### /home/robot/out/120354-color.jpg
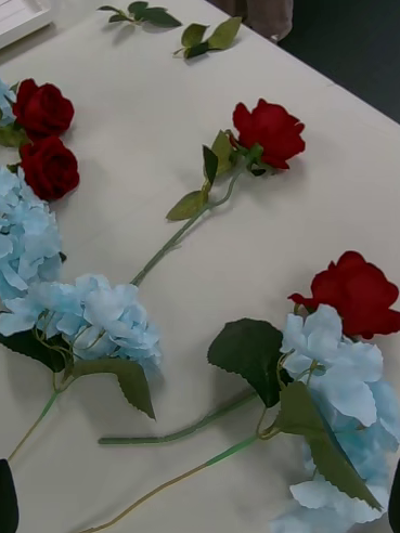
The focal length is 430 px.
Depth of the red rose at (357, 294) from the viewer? 0.358 metres
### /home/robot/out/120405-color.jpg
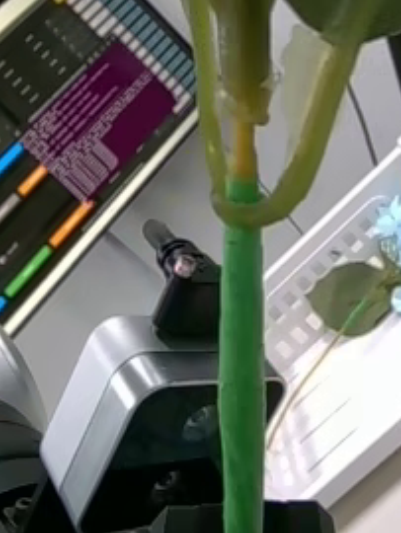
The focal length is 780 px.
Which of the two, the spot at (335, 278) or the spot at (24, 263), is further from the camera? the spot at (24, 263)
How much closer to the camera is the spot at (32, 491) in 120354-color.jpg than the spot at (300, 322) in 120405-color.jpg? 0.548 metres
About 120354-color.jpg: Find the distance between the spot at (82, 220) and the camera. 0.548 metres
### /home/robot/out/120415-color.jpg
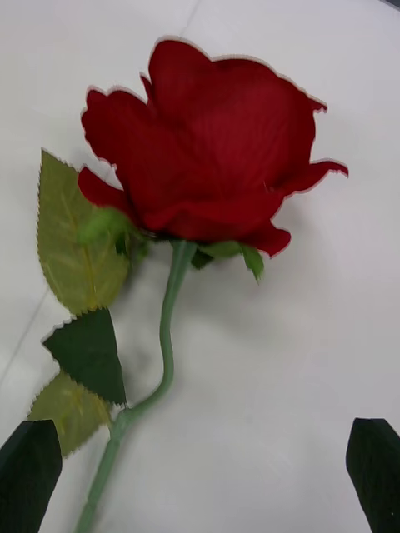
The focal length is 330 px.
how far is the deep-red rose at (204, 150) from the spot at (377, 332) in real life 0.131 metres
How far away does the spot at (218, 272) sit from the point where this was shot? 0.158 metres
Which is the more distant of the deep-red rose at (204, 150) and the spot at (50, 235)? the spot at (50, 235)
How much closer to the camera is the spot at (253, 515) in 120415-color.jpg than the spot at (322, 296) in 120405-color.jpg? 0.771 metres
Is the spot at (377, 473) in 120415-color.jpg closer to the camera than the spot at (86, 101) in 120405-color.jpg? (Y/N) Y
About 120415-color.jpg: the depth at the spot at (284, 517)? 0.151 metres
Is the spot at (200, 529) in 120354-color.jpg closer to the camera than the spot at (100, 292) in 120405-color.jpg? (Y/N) Y
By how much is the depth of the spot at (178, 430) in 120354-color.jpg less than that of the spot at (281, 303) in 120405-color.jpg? 0.541 metres
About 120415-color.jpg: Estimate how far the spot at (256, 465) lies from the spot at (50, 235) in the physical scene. 0.143 metres
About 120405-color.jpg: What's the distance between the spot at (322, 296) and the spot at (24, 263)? 1.243 metres
